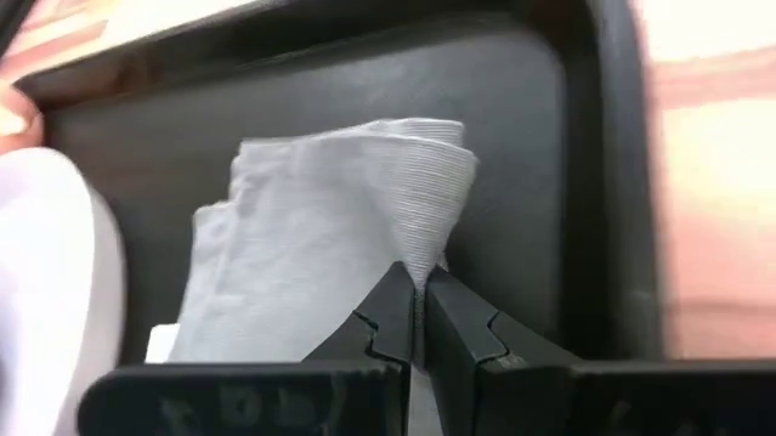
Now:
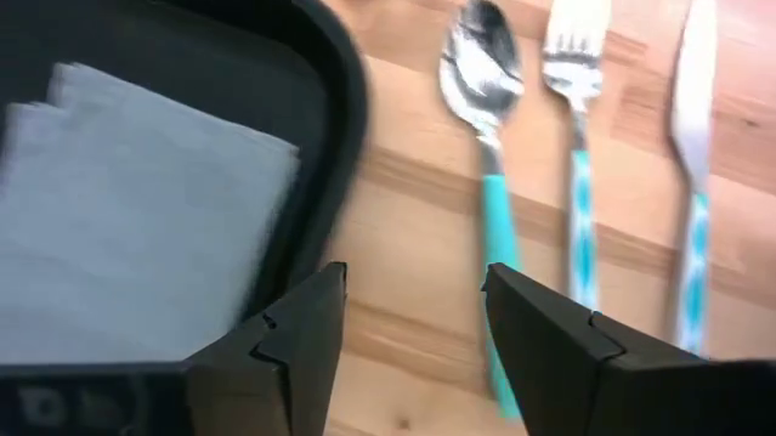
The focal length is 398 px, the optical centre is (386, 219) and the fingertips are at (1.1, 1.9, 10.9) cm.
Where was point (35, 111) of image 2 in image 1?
[211, 211]
